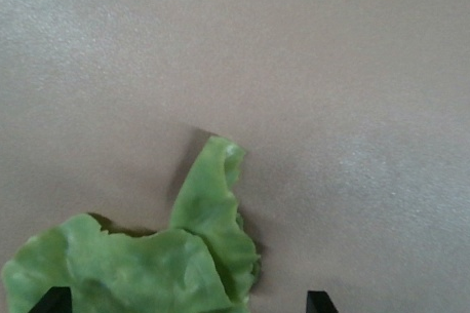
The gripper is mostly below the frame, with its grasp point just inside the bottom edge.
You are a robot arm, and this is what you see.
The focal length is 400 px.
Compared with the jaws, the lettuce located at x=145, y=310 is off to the left.
